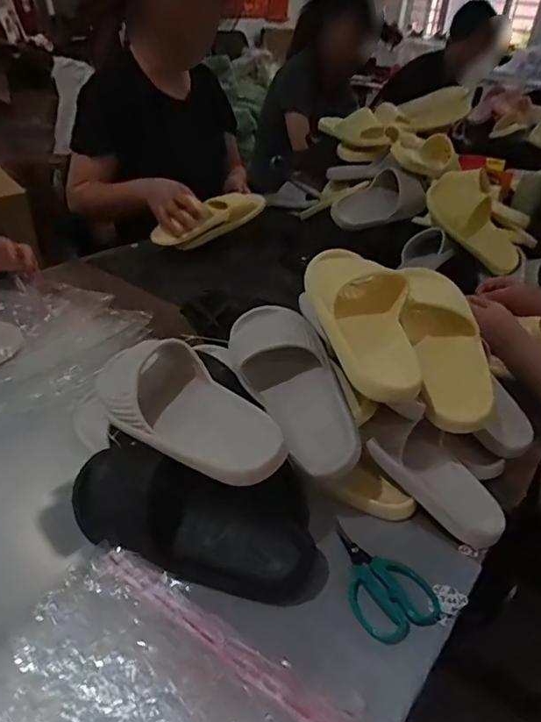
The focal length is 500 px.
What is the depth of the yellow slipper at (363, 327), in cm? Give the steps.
Edge pixels: (335, 249), (408, 401)
Actual size across the line of sight ~ 19.4 cm
Apparent size = sqrt((408 - 335)**2 + (401 - 249)**2) = 169 px
Depth = focal length * actual size / apparent size = 500 * 19.4 / 169 = 57.4 cm
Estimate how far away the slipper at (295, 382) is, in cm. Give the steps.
Edge pixels: (246, 312), (351, 469)
Actual size across the line of sight ~ 22.8 cm
Apparent size = sqrt((351 - 246)**2 + (469 - 312)**2) = 189 px
Depth = focal length * actual size / apparent size = 500 * 22.8 / 189 = 60.3 cm
